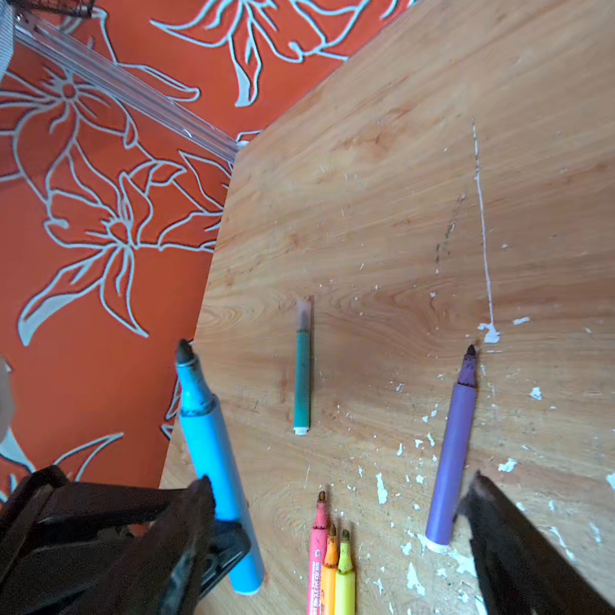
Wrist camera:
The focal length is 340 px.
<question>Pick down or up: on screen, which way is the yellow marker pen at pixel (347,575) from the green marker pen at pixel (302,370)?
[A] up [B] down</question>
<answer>[B] down</answer>
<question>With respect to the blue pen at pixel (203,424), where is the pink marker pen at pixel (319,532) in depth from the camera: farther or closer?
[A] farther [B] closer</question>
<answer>[A] farther</answer>
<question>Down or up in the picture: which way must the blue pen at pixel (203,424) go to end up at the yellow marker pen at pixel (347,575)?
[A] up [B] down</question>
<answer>[B] down</answer>
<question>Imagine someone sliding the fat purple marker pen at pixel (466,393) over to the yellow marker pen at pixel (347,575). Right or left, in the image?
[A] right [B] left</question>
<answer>[B] left</answer>
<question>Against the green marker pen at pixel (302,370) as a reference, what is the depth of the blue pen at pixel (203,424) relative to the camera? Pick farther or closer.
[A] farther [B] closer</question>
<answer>[B] closer</answer>
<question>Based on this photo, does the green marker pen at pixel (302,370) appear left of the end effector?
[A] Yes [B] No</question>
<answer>[A] Yes</answer>
